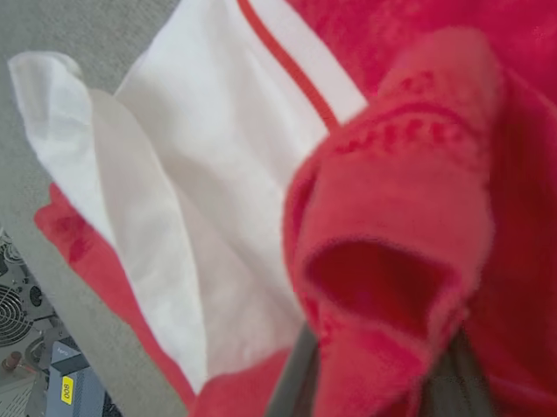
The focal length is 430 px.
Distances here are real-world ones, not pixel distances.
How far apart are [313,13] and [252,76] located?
25 mm

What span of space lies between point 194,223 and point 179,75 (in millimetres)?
45

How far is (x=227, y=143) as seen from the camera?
5.08 inches

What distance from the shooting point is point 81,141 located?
0.465 feet

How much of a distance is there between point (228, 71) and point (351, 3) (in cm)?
4.1

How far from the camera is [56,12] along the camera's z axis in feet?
0.579

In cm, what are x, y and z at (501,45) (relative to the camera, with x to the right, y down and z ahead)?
(4.7, -3.5, 8.4)

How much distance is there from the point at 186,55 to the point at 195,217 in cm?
4.8

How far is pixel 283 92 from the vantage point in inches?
4.55

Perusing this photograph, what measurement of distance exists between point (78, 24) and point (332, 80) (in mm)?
109

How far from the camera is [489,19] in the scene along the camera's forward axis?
85 millimetres

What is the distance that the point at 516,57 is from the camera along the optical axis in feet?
0.270

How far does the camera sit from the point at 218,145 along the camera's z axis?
0.131 metres

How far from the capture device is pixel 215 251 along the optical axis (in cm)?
12.7

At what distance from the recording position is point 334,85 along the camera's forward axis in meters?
0.108

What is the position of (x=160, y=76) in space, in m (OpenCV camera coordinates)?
(-0.035, -0.041, 0.142)

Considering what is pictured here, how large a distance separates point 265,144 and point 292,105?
1.4 cm

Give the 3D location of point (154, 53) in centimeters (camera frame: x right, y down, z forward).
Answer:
(-3.7, -4.8, 14.4)
